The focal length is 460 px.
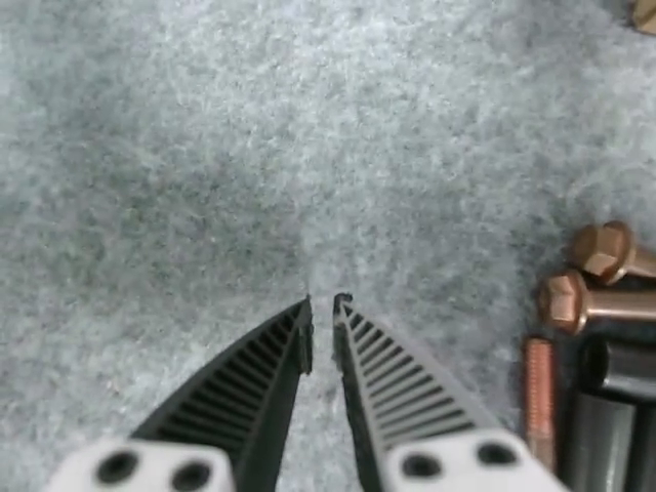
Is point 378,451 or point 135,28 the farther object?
point 135,28

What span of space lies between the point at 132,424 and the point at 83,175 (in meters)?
0.082

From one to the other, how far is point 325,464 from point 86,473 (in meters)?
0.090

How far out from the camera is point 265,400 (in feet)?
0.311

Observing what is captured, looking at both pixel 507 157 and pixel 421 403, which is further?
pixel 507 157

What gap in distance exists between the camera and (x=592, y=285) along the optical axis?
0.140 meters

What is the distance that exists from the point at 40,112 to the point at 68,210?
0.113ft

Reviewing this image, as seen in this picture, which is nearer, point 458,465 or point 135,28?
point 458,465

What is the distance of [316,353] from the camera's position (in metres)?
0.148

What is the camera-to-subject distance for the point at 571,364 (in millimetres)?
147

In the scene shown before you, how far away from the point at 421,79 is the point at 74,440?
0.528 feet

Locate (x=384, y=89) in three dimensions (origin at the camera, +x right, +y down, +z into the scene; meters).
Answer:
(0.019, -0.052, 0.152)

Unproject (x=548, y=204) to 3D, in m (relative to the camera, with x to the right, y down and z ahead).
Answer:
(0.071, -0.014, 0.150)

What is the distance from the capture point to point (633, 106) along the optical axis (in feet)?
0.497

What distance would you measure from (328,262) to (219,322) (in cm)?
4.0

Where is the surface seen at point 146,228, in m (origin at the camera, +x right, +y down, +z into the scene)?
(-0.059, -0.006, 0.151)

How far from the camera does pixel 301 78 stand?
0.153 m

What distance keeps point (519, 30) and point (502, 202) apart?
5.8 cm

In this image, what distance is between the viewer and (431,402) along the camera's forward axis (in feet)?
0.292

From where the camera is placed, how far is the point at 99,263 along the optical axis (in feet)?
0.493

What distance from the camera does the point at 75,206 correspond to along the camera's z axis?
0.496ft
